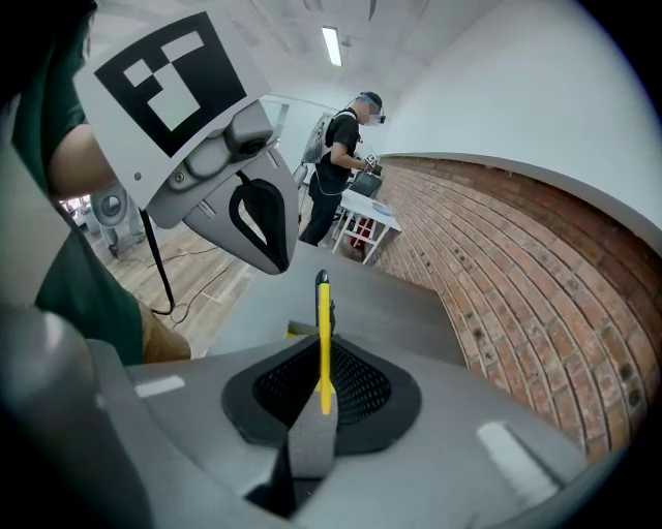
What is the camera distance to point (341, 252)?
2.15m

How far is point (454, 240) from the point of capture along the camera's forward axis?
717 millimetres

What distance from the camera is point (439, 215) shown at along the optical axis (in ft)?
2.95

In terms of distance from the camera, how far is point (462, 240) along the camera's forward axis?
65.9cm

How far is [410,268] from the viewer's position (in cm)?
105.0

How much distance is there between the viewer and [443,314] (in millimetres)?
595

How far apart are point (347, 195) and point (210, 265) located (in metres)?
1.51

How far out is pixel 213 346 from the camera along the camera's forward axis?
26.1 cm

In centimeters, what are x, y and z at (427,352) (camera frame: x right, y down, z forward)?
(32.1, 30.4, 42.0)

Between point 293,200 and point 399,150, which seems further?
point 399,150

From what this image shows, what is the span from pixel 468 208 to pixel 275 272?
0.99 meters

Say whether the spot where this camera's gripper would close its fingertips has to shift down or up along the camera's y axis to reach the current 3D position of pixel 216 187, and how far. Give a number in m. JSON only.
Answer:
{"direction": "up", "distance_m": 0.102}

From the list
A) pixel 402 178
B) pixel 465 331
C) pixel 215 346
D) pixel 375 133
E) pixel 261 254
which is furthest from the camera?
pixel 375 133

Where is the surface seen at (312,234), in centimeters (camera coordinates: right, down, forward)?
(-16.7, -26.1, 153.9)

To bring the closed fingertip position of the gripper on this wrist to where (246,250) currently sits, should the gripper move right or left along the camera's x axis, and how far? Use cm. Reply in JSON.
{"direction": "left", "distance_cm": 6.1}

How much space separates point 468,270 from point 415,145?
4.660 ft

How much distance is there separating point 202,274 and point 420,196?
1999mm

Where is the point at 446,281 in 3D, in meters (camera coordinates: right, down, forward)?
(0.598, 0.110, 0.692)

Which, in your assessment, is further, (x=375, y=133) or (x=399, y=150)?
(x=375, y=133)

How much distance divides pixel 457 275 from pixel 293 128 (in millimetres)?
3910

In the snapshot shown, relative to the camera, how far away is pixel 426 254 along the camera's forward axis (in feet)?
3.01

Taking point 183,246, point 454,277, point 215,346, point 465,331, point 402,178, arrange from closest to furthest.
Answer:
point 215,346 < point 465,331 < point 454,277 < point 183,246 < point 402,178

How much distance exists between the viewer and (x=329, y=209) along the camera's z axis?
136.5cm

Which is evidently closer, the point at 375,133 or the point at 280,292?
the point at 280,292

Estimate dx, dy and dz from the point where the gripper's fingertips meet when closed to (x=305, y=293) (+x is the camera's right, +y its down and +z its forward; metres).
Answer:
(-0.065, 0.049, 0.354)

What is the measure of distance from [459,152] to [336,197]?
3.141ft

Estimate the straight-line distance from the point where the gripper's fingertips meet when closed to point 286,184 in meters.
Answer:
0.12
